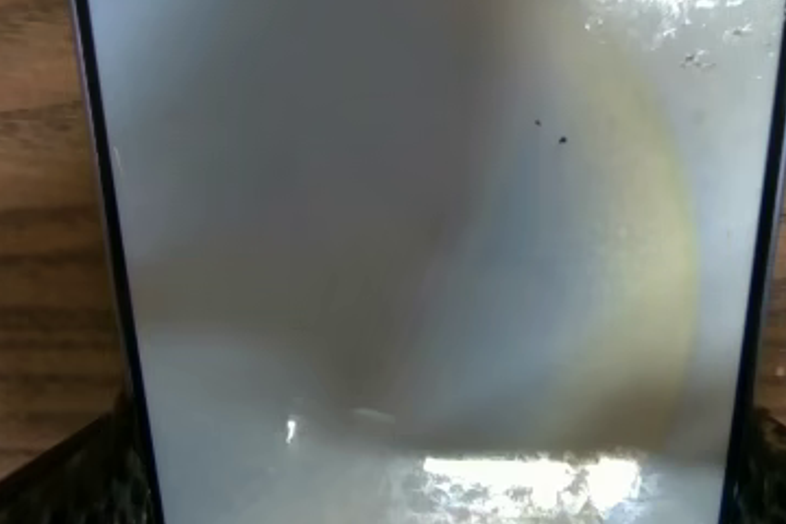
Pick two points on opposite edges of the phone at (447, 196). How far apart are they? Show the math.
Actual size ≈ 7.8 cm
Opposite edges: (101, 196), (778, 196)
Size in the image = 778 - 101 = 677 px
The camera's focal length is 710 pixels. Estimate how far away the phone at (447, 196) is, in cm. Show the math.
Distance from the camera = focal length × actual size / size in the image = 710 × 7.8 / 677 = 8.2 cm
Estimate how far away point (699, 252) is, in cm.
8.2
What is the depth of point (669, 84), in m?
0.077
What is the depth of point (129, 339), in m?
0.087
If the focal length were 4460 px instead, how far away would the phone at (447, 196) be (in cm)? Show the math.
Distance from the camera = focal length × actual size / size in the image = 4460 × 7.8 / 677 = 51.4 cm
